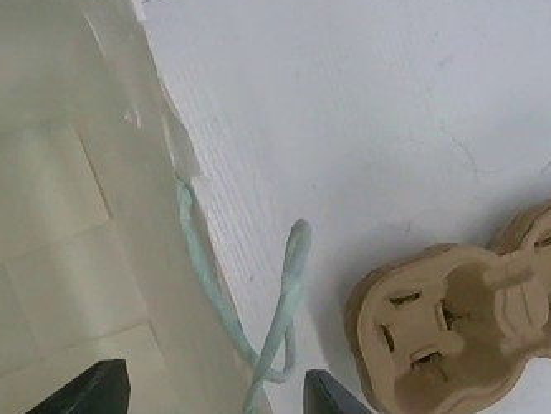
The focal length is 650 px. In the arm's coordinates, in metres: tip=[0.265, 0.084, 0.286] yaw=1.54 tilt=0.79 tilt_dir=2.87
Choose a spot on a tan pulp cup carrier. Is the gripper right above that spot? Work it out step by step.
Tan pulp cup carrier: pixel (445, 325)
Going straight down, the gripper lands at: (133, 280)
Offset right in the image ≈ 0.203 m
Offset up in the image ≈ -0.030 m
Image right, in the arm's axes = (cos(yaw), sin(yaw)) = (cos(1.54), sin(1.54)) = (0.031, 1.000)
Image up, in the arm's axes = (-sin(yaw), cos(yaw)) = (-1.000, 0.031)
Move = offset right × image right + offset up × image up = 0.203 × (0.031, 1.000) + (-0.030) × (-1.000, 0.031) = (0.036, 0.202) m
Target = tip + move = (0.265, 0.084) + (0.036, 0.202) = (0.301, 0.286) m
Distance to move = √(0.036² + 0.202²) = 0.205 m
Lined up (within 0.02 m)? 0.205 ≥ 0.02, so no
